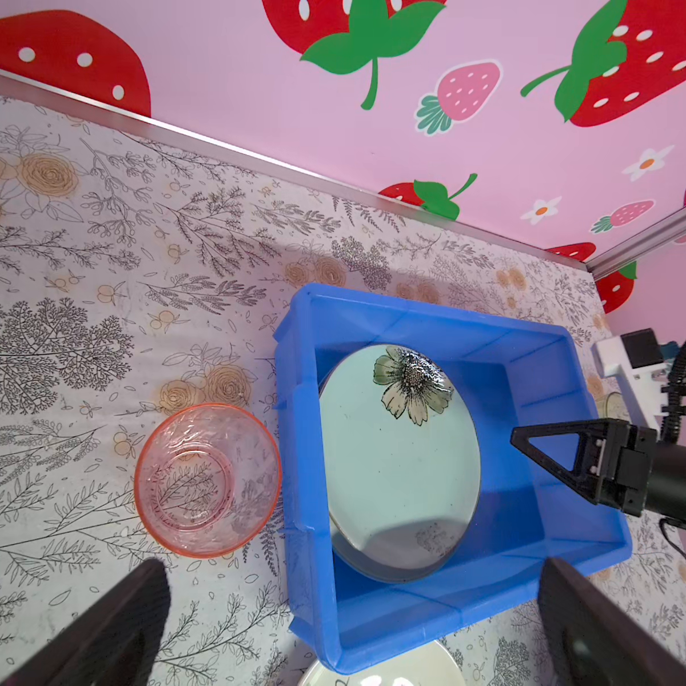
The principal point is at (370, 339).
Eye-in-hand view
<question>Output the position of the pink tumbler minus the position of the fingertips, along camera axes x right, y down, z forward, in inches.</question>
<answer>(-4.7, 1.5, 8.5)</answer>
